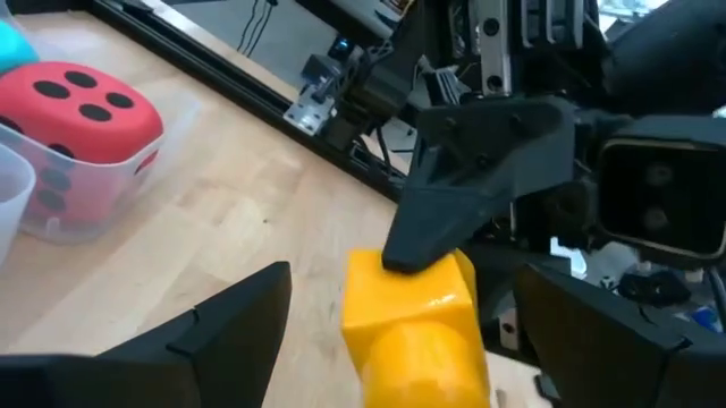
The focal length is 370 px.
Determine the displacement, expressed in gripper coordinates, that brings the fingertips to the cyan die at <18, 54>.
Left: 9.0 inches, up: 2.7 inches, forward: 6.0 inches.

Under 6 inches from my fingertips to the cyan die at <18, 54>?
No.

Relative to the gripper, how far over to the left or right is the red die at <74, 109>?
Left: 7.4 inches.

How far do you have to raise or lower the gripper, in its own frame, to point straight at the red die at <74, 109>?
Up: 1.4 inches.

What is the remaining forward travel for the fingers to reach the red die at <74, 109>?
~5.1 inches.

